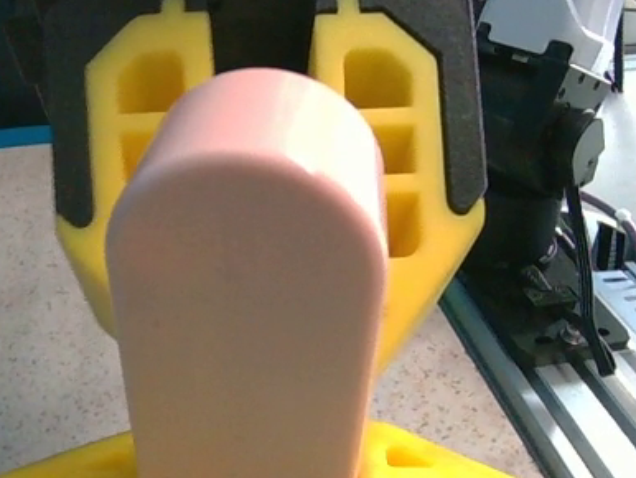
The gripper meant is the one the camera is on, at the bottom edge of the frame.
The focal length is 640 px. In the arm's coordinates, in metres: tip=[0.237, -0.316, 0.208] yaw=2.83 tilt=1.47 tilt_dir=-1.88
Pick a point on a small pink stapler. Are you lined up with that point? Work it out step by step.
Small pink stapler: pixel (251, 332)
Spot straight below the gripper: below the image
Offset right in the image ≈ 0.003 m
Offset up in the image ≈ -0.023 m (measured in the arm's xy plane; from this camera angle, the point appears above the landing spot)
Image right, in the arm's axes = (cos(yaw), sin(yaw)) = (cos(2.83), sin(2.83)) = (-0.952, 0.307)
Image up, in the arm's axes = (-sin(yaw), cos(yaw)) = (-0.307, -0.952)
Move = offset right * image right + offset up * image up = 0.003 * (-0.952, 0.307) + (-0.023) * (-0.307, -0.952) = (0.004, 0.023) m
Target = tip + move = (0.237, -0.316) + (0.004, 0.023) = (0.241, -0.293) m
Distance to move = sqrt(0.004^2 + 0.023^2) = 0.023 m
Lined up (within 0.02 m)? 0.023 >= 0.02, so no
